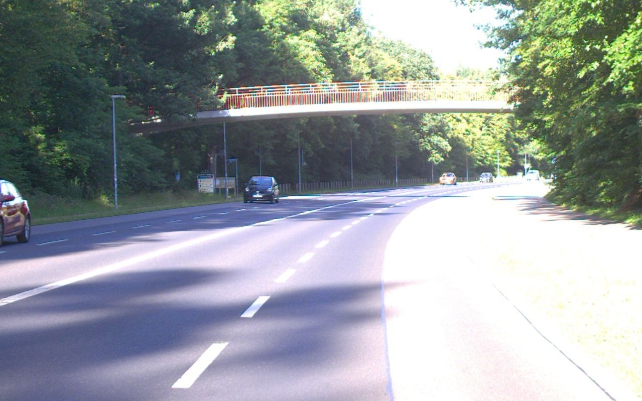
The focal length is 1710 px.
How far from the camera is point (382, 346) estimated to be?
15218mm

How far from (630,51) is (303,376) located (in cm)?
2270

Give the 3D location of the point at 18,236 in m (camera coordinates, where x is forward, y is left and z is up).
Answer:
(36.06, 6.35, -0.75)

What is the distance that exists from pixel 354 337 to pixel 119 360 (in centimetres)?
283

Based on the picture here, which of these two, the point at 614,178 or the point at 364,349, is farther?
the point at 614,178

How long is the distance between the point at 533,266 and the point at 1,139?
4499cm

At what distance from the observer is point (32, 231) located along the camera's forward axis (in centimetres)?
3680

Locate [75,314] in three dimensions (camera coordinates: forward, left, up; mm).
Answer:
(18354, 2627, -1212)

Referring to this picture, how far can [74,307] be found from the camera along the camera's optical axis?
1909cm

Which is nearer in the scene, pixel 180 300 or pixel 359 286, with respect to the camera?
pixel 180 300

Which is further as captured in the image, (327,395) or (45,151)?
(45,151)

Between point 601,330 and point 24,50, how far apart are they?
1720 inches

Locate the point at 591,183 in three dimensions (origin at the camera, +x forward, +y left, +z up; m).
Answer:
(72.77, -11.59, 0.71)

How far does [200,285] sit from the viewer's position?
23282 millimetres

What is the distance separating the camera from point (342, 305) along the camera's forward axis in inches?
777

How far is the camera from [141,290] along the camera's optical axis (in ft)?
72.4

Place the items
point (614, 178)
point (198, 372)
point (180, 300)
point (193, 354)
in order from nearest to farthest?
point (198, 372), point (193, 354), point (180, 300), point (614, 178)

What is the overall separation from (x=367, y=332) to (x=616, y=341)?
249cm

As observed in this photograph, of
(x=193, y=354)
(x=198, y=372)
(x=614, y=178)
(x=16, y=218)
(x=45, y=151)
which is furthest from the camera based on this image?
(x=45, y=151)

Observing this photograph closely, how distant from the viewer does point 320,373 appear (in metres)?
13.4

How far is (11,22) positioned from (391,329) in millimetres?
42001

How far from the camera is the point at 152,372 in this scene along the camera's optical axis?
13.3m

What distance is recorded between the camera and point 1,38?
5491 centimetres
